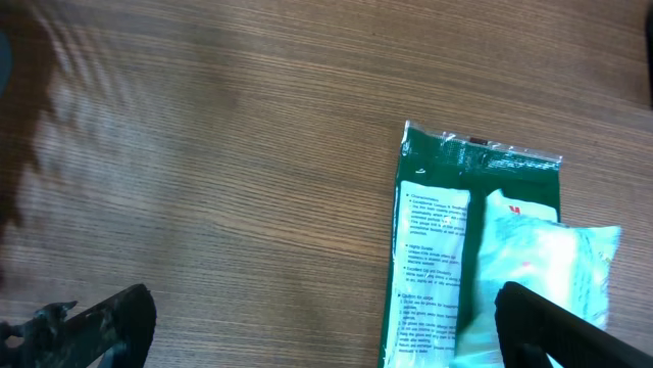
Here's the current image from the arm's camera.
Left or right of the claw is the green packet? right
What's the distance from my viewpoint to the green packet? 24.6 centimeters
